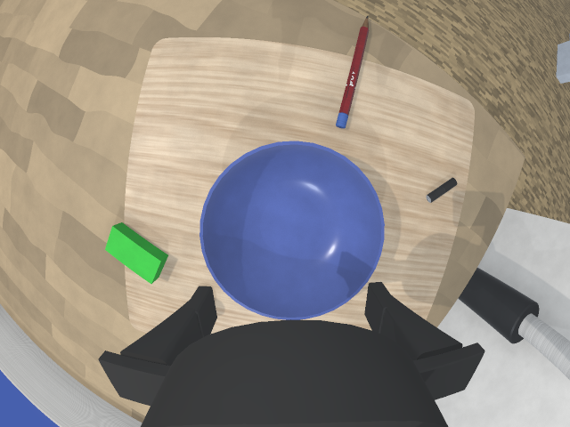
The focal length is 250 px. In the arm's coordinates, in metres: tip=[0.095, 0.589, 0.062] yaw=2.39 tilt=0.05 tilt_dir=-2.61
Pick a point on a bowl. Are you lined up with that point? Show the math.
Bowl: at (292, 230)
Going straight down, the gripper lands at: (287, 232)
Offset right in the picture ≈ 0.005 m
Offset up in the picture ≈ 0.002 m
Picture right, in the arm's axes = (cos(yaw), sin(yaw)) = (cos(2.39), sin(2.39)) = (-0.731, 0.683)
Picture up, in the arm's axes = (-sin(yaw), cos(yaw)) = (-0.683, -0.731)
Move = offset right × picture right + offset up × picture up = 0.005 × (-0.731, 0.683) + 0.002 × (-0.683, -0.731) = (-0.005, 0.002) m
Goal = tip + move = (0.095, 0.589) + (-0.005, 0.002) = (0.090, 0.591) m
Distance to move = √((-0.005)² + 0.002²) = 0.005 m
Lined up (within 0.02 m)? 0.005 < 0.02, so yes
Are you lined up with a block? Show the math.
Block: at (135, 253)
Going straight down, the gripper lands at: (287, 232)
Offset right in the picture ≈ -0.172 m
Offset up in the picture ≈ -0.017 m
Picture right, in the arm's axes = (cos(yaw), sin(yaw)) = (cos(2.39), sin(2.39)) = (-0.731, 0.683)
Picture up, in the arm's axes = (-sin(yaw), cos(yaw)) = (-0.683, -0.731)
Move = offset right × picture right + offset up × picture up = -0.172 × (-0.731, 0.683) + (-0.017) × (-0.683, -0.731) = (0.137, -0.105) m
Goal = tip + move = (0.095, 0.589) + (0.137, -0.105) = (0.232, 0.484) m
Distance to move = √(0.137² + (-0.105)²) = 0.173 m
Lined up (within 0.02 m)? 0.173 ≥ 0.02, so no
